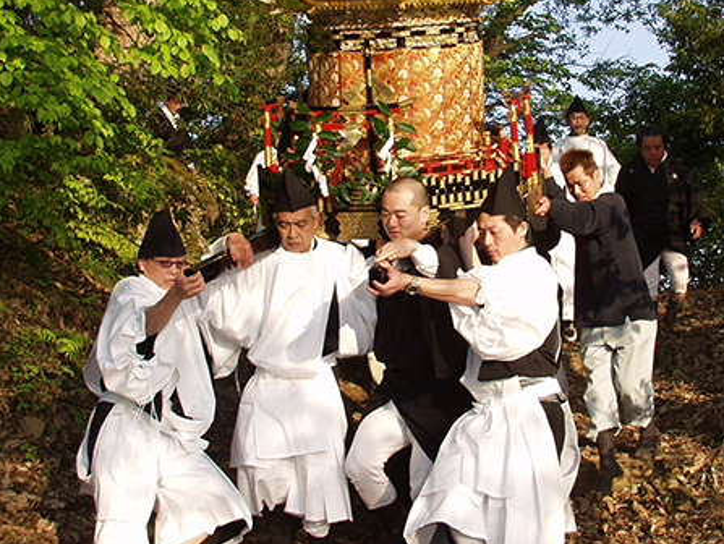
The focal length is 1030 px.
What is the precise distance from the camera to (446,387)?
5.42 metres

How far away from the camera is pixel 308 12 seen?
6349 millimetres

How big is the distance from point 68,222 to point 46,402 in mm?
1425

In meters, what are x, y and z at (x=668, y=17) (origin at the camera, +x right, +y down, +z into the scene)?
(3.68, -3.07, 12.07)

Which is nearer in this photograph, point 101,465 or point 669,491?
point 101,465

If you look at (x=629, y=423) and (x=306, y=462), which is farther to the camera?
(x=629, y=423)

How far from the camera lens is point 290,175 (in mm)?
5564

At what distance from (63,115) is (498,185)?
2.79 m

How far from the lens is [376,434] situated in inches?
216

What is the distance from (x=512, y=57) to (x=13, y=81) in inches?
416

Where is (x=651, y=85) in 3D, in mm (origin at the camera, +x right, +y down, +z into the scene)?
(3728, -2406, 12941)

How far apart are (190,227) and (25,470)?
11.2 feet

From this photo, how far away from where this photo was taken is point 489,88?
50.2ft

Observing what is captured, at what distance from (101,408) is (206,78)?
6.17 metres

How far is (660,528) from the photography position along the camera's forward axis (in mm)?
6018

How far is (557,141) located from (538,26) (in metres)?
7.48

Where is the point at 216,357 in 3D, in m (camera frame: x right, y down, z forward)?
(-0.78, 0.46, 5.67)

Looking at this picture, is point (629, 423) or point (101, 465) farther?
point (629, 423)

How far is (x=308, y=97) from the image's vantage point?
655 centimetres

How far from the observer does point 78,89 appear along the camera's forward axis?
5.99 metres

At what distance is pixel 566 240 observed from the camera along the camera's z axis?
22.9 ft
